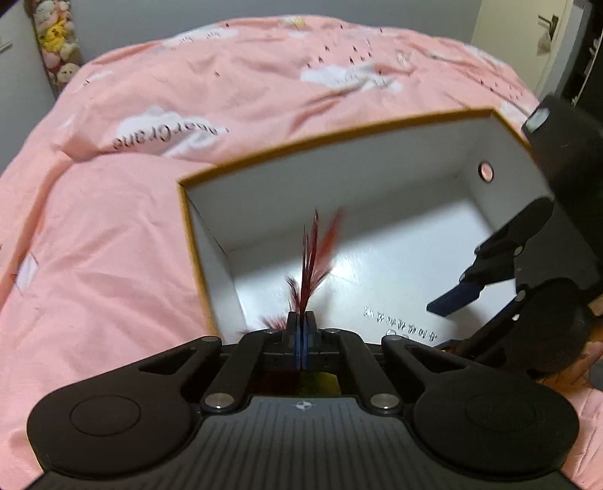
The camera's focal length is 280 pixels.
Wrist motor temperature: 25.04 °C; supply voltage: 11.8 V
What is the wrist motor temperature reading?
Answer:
The wrist motor temperature reads 25.04 °C.
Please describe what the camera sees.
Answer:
A black gripper is in the foreground, with reddish feathery strands showing at its closed tips. Beyond it, an open white box with a brownish-gold rim rests on pink bedding patterned with clouds, and another black gripper reaches in from the right. A grey wall and part of a pale door are in the background.
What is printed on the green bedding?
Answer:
The bedding is pink, with white clouds and lettering.
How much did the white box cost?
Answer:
The photo can't show its price.
Tell me which of the surface at (466, 70) and the open box near (339, 143) sits nearer to the lens.
Answer:
the open box near (339, 143)
